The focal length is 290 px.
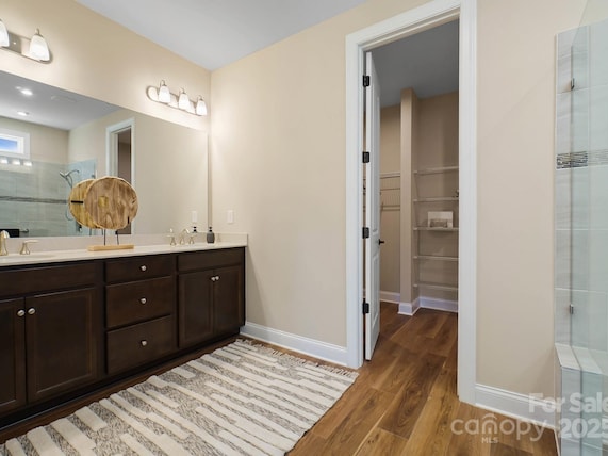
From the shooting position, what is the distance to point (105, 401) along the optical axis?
171 centimetres

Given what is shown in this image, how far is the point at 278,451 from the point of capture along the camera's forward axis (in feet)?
4.43

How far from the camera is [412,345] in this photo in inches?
101

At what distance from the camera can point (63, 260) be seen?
1.61 m

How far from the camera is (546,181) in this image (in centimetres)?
155

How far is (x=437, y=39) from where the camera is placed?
2.60 meters

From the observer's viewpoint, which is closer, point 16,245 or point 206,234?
point 16,245

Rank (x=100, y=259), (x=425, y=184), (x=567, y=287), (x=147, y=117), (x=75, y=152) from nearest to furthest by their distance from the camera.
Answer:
(x=567, y=287), (x=100, y=259), (x=75, y=152), (x=147, y=117), (x=425, y=184)

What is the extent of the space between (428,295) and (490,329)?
2.22 metres

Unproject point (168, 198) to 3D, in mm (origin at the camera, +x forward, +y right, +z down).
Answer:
(2701, -1264, -273)

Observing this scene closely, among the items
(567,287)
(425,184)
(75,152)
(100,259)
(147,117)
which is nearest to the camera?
(567,287)

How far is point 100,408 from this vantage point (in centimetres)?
164

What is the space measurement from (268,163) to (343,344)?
1.64 meters

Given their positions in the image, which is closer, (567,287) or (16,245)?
(567,287)

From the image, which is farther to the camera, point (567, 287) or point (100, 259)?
point (100, 259)

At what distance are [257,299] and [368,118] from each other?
1.83 m

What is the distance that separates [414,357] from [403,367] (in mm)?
218

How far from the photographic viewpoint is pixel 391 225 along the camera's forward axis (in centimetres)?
405

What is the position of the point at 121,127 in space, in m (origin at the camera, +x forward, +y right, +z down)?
(2.36, -1.49, -0.82)

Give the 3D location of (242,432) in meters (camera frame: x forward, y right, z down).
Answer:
(1.47, -0.31, 1.03)

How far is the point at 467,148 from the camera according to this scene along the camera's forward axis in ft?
5.66

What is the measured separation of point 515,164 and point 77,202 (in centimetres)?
286

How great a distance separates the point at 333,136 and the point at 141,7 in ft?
5.61
